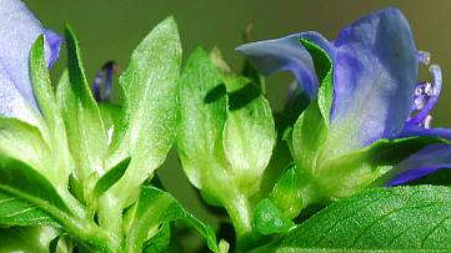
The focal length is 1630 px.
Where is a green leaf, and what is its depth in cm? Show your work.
Position in the image: (146, 110)
Edge pixels: (126, 205), (169, 18)
Apparent span = sqrt((169 - 126)^2 + (205 - 18)^2) = 192 px
Physical span ≈ 1.2 cm
Distance = focal length * physical span / apparent span = 1630 * 1.2 / 192 = 10.2 cm
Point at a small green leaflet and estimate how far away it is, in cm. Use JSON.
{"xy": [81, 115], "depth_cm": 10.3}
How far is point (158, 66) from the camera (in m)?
0.106
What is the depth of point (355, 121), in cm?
10.6
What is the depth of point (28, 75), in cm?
10.2
